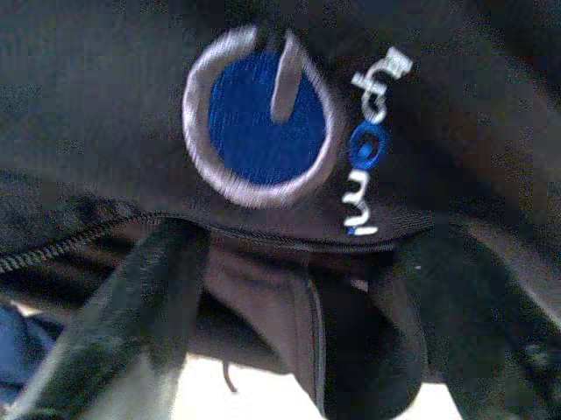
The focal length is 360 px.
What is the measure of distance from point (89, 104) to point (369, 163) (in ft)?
0.217

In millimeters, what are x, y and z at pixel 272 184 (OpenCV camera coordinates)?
(-3, -6, 86)

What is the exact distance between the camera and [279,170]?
86mm

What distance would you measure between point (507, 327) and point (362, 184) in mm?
46

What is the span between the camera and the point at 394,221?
96 mm

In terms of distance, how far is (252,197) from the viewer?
0.087m

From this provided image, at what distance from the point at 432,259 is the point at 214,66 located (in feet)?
0.218

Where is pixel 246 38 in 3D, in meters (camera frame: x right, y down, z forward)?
(-0.008, -0.036, 0.074)

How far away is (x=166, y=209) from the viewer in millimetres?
86

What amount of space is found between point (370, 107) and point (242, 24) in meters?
0.035

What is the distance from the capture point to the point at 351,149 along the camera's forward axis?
88 millimetres

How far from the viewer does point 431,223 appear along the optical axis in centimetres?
9.8

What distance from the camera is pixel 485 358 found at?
0.063m

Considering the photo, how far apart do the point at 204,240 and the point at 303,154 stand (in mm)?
31

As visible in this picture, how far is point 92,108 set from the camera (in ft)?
0.245

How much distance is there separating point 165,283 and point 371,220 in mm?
55

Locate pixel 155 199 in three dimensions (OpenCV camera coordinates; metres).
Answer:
(-0.031, -0.002, 0.085)

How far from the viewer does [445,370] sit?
0.245 feet
